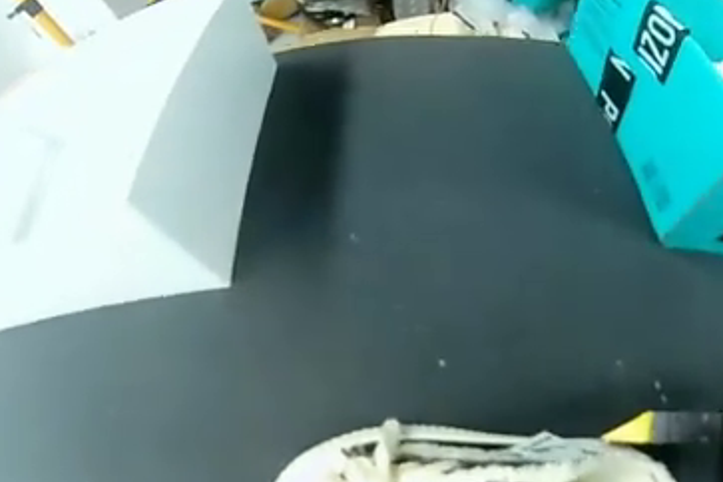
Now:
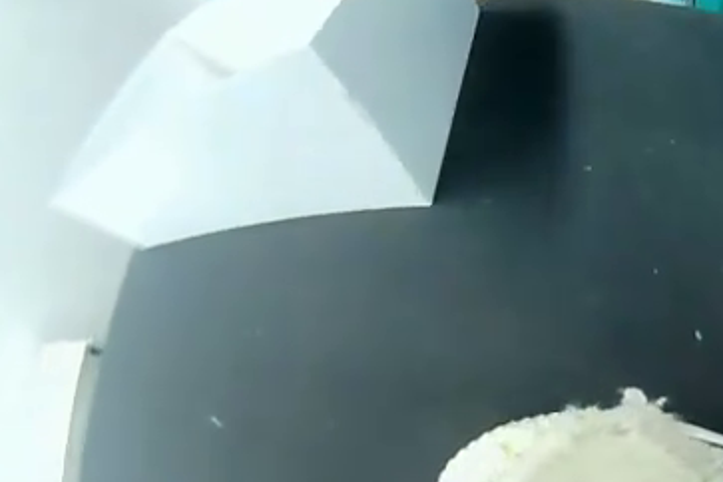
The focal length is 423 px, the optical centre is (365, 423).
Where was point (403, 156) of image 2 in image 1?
[200, 257]
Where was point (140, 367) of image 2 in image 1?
[13, 446]
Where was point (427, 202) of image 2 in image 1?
[226, 283]
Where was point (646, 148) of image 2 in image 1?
[407, 204]
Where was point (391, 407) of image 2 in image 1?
[221, 454]
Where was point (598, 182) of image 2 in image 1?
[362, 244]
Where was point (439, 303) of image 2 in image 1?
[242, 368]
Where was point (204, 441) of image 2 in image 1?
out of view
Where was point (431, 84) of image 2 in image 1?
[223, 174]
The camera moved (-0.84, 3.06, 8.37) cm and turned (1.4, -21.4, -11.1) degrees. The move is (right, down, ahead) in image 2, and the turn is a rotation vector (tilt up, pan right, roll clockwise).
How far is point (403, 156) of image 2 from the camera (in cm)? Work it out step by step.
Same point in image 1: (200, 257)
Lens distortion: too large to triangulate
Depth by eye: about 20.6 cm
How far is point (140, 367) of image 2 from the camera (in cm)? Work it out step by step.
Same point in image 1: (13, 446)
Lens distortion: too large to triangulate
Depth by eye: about 38.3 cm
